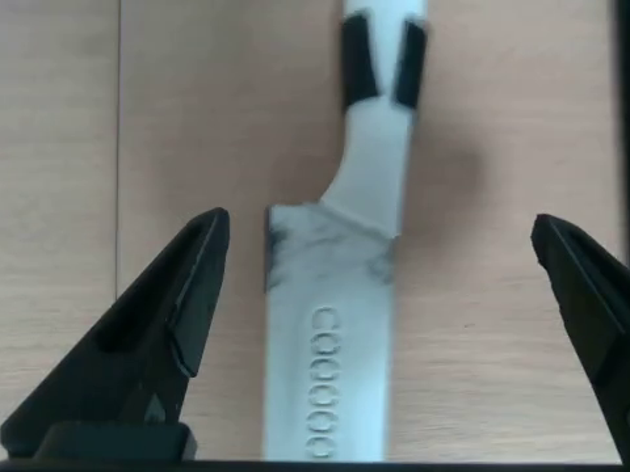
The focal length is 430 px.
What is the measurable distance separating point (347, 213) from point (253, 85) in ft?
0.218

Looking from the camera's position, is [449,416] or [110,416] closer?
[110,416]

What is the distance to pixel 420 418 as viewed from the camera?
0.159 metres

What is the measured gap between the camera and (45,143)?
0.171 metres

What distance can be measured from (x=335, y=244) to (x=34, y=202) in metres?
0.114

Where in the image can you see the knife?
[327, 327]

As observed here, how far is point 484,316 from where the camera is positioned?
6.41 inches

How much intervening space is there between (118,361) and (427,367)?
0.388 feet

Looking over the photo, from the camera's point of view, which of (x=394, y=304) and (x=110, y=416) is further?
(x=394, y=304)

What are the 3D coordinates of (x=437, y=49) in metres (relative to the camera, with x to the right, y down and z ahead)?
(0.051, -0.078, 0.173)

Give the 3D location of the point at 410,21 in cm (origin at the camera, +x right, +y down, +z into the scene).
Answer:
(3.6, -8.1, 15.8)

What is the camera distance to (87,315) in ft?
0.538

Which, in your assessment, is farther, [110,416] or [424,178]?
[424,178]

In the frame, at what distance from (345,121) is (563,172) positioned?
0.093 meters

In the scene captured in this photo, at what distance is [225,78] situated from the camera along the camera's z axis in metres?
0.173

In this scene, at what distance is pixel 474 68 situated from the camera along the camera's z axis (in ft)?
0.566

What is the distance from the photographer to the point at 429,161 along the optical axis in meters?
0.168

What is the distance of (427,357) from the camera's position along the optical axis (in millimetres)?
161
